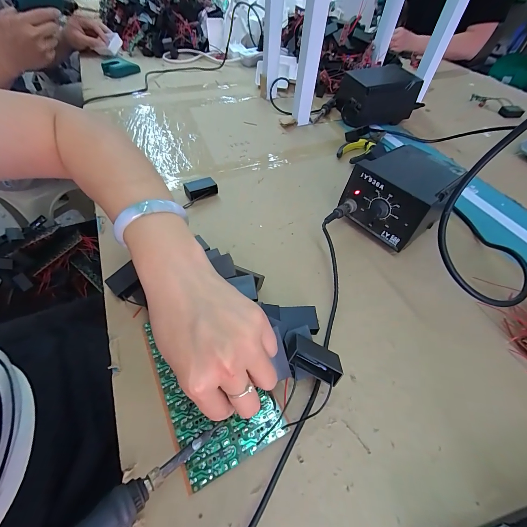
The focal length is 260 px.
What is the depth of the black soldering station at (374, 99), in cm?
62.5
